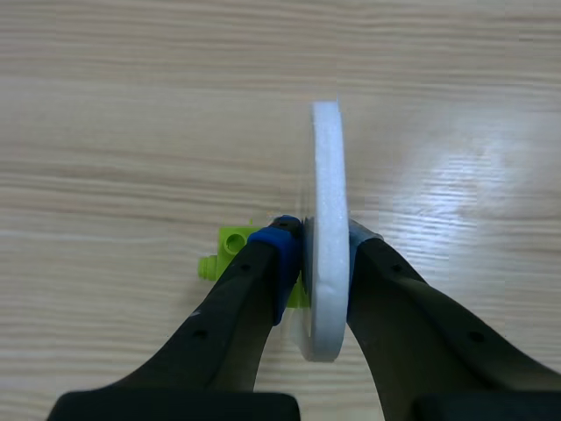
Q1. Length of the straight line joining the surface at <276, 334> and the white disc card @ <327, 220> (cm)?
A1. 10.2 centimetres

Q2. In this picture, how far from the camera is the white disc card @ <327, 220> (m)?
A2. 0.083 metres

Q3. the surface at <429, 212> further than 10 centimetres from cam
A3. yes

